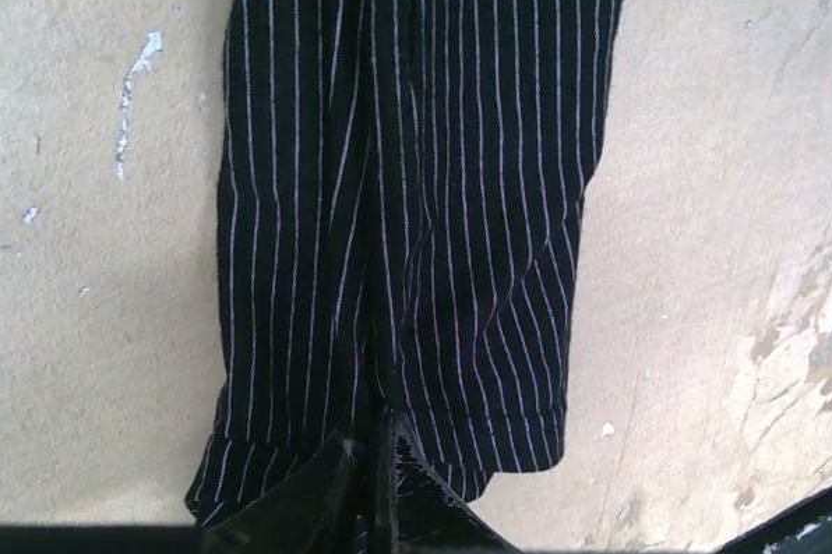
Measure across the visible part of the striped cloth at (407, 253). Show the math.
True size: about 9.6 cm
Opposite edges: (218, 238), (575, 268)
Apparent size = sqrt((575 - 218)^2 + (268 - 238)^2) = 358 px
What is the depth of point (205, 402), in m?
0.15
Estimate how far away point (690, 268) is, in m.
0.21
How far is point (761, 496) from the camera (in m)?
0.28
